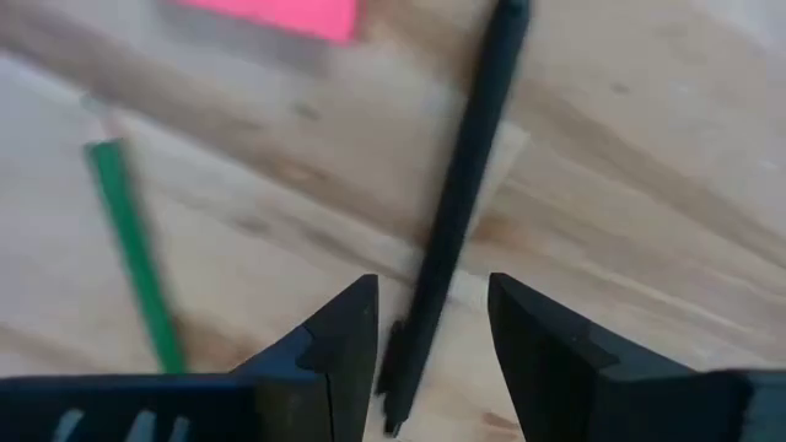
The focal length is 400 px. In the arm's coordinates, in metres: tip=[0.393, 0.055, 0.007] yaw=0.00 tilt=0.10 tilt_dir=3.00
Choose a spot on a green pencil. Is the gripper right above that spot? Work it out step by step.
Green pencil: pixel (133, 246)
Where the gripper would land: (440, 271)
Gap right in the picture ≈ -0.094 m
Gap up in the picture ≈ 0.007 m
Picture right, in the arm's axes = (cos(yaw), sin(yaw)) = (cos(0.00), sin(0.00)) = (1.000, 0.000)
Picture up, in the arm's axes = (-sin(yaw), cos(yaw)) = (0.000, 1.000)
Move = gap right · picture right + gap up · picture up = -0.094 · (1.000, 0.000) + 0.007 · (0.000, 1.000) = (-0.094, 0.007) m
Goal = tip + move = (0.393, 0.055) + (-0.094, 0.007) = (0.299, 0.062) m
Length of the move = √((-0.094)² + 0.007²) = 0.094 m
Lined up (within 0.02 m)? 0.094 ≥ 0.02, so no
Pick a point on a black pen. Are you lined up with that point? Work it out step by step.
Black pen: pixel (461, 184)
Where the gripper would land: (440, 271)
Gap right in the picture ≈ 0.005 m
Gap up in the picture ≈ 0.027 m
Picture right, in the arm's axes = (cos(yaw), sin(yaw)) = (cos(0.00), sin(0.00)) = (1.000, 0.000)
Picture up, in the arm's axes = (-sin(yaw), cos(yaw)) = (0.000, 1.000)
Move = gap right · picture right + gap up · picture up = 0.005 · (1.000, 0.000) + 0.027 · (0.000, 1.000) = (0.005, 0.027) m
Goal = tip + move = (0.393, 0.055) + (0.005, 0.027) = (0.398, 0.082) m
Length of the move = √(0.005² + 0.027²) = 0.027 m
Lined up (within 0.02 m)? 0.027 ≥ 0.02, so no
